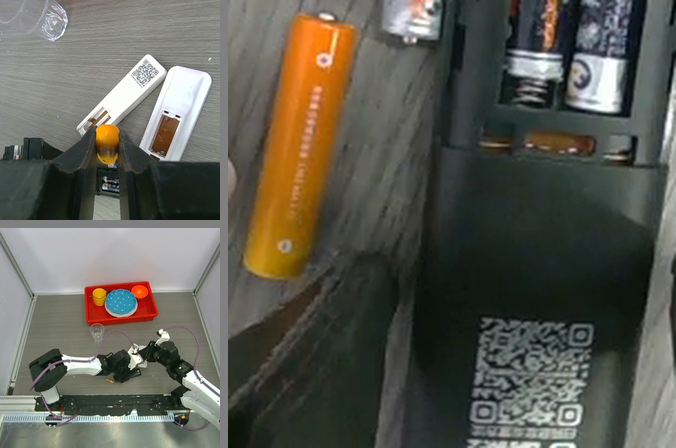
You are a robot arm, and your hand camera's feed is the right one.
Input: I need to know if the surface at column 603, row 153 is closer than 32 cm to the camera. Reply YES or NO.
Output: YES
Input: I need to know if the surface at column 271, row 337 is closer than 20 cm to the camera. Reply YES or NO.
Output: YES
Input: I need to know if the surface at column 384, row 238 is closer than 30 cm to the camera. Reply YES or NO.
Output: YES
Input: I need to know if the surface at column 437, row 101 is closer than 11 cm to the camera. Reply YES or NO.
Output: NO
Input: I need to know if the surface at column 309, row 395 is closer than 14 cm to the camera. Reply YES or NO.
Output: YES
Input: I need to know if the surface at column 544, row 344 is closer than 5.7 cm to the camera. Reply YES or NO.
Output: NO
